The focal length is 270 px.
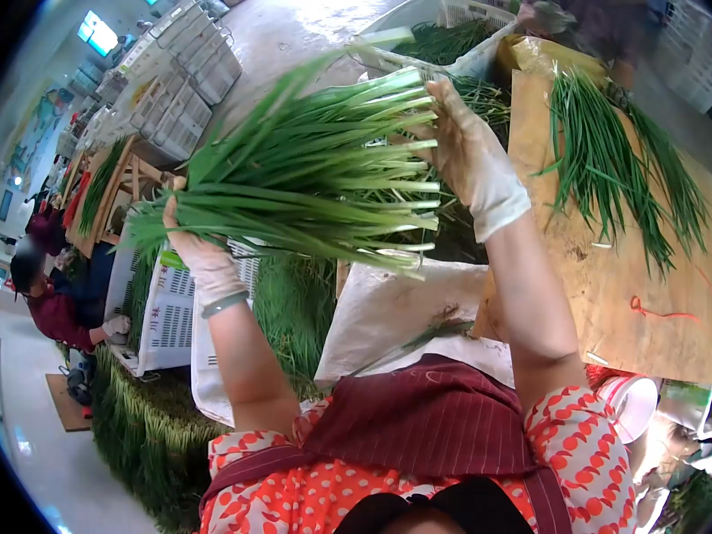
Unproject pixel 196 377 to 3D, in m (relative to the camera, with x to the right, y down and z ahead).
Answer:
(-0.463, 0.313, 0.642)

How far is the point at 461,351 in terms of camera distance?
366 millimetres

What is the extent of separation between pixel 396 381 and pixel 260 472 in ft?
0.549

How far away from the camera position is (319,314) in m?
0.775

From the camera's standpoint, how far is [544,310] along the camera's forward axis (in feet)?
0.697

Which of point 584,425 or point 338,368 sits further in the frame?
point 338,368

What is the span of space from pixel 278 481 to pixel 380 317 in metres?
0.311

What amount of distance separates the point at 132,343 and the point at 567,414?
1.405 m

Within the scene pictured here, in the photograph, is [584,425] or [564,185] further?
[564,185]

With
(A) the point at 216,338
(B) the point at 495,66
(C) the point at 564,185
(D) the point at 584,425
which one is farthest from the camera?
(B) the point at 495,66

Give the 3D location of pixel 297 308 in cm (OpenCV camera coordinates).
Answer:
(-17.8, 12.6, 81.6)

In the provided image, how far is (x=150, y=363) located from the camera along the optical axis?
2.466ft

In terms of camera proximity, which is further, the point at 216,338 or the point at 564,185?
the point at 564,185

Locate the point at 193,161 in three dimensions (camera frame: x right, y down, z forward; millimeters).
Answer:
(-188, -118, 254)

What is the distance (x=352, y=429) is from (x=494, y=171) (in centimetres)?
25.5

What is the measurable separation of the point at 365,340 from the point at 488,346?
0.644 ft

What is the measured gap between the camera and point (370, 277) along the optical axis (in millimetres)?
463

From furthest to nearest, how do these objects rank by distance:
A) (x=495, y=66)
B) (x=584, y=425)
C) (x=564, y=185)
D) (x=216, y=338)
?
(x=495, y=66) > (x=564, y=185) > (x=216, y=338) > (x=584, y=425)

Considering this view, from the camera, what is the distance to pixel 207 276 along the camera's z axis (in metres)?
0.284

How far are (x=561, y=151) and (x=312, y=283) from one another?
2.337ft

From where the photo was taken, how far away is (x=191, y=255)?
0.278 meters

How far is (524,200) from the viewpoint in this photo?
0.201m

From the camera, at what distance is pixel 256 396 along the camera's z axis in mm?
289
